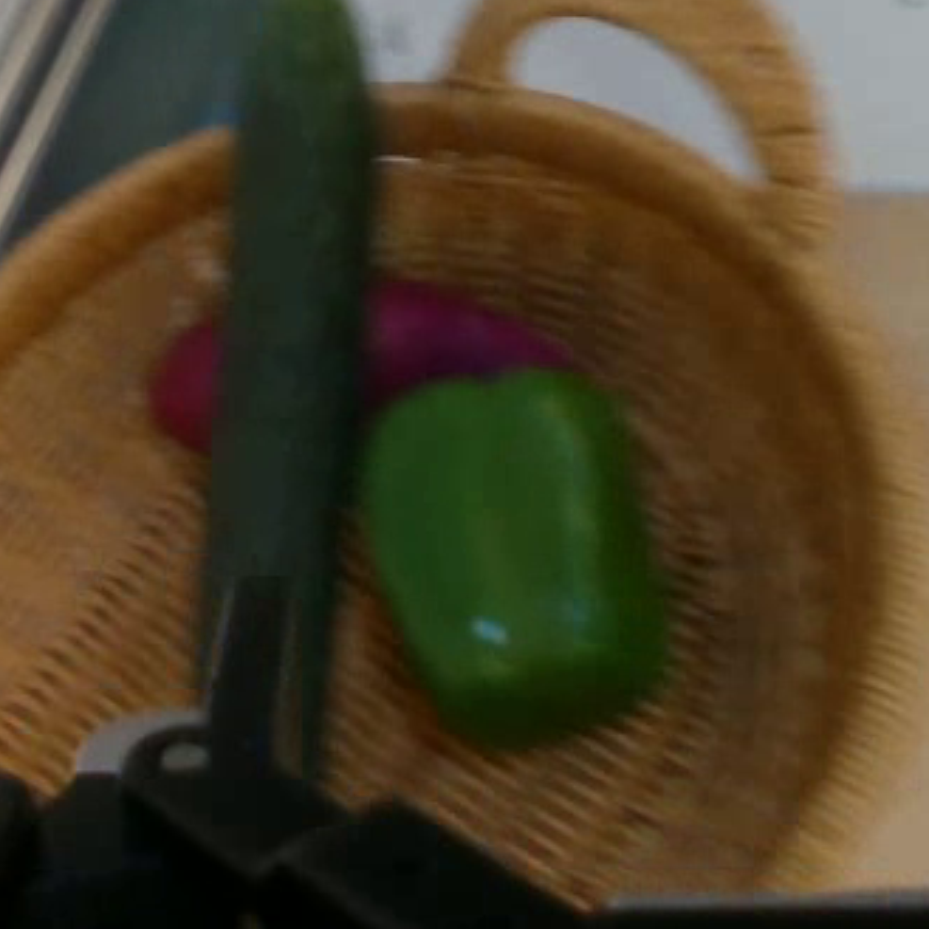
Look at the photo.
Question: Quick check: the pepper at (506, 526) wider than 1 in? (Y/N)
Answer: Y

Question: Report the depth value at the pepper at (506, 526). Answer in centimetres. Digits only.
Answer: 39.9

